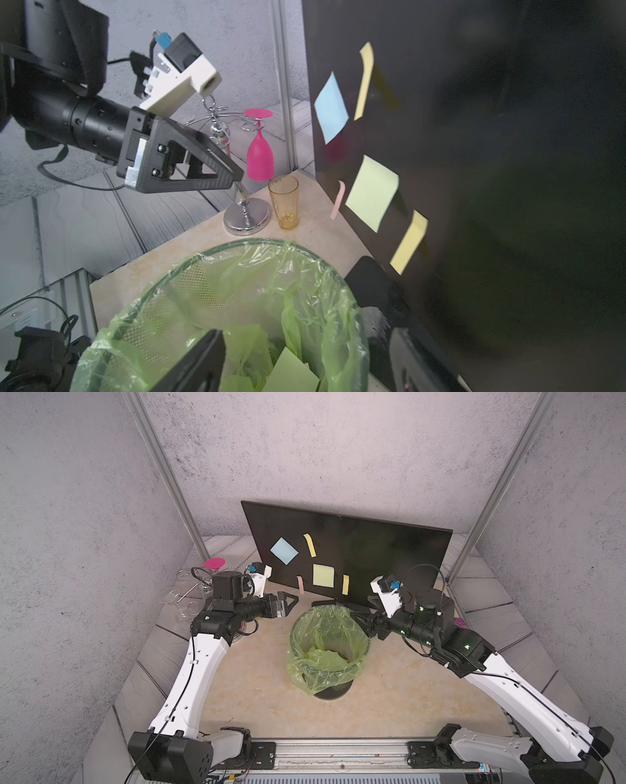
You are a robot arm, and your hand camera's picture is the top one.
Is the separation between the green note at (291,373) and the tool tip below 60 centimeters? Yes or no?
Yes
